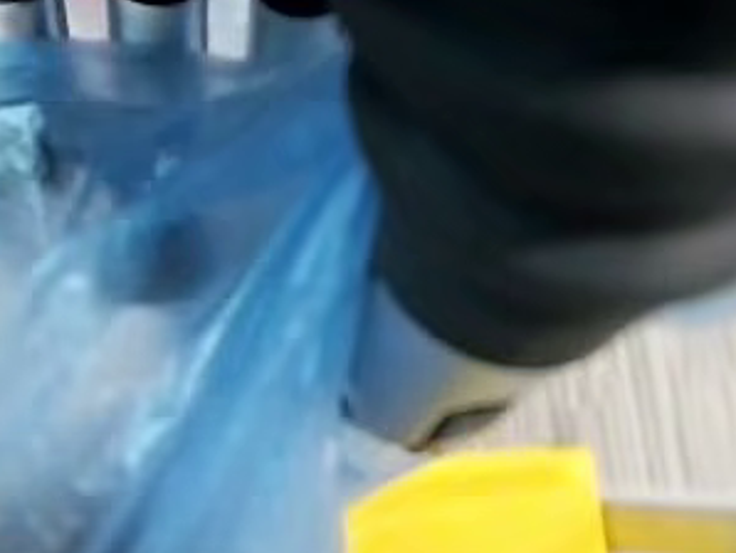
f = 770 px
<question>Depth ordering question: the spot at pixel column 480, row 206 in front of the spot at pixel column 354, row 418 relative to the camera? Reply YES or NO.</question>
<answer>YES</answer>
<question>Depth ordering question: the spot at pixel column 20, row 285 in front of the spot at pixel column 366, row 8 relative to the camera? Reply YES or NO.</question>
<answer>NO</answer>
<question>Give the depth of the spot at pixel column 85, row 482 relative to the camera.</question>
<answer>3.8in</answer>
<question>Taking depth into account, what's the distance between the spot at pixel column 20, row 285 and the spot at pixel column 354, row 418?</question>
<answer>1.9in</answer>
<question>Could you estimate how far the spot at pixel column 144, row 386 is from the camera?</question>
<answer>3.9in</answer>
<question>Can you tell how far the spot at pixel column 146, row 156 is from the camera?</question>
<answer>4.4in</answer>
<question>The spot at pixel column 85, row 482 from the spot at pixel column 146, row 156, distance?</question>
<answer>1.9in</answer>
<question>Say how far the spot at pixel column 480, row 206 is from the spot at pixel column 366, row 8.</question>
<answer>0.8in</answer>
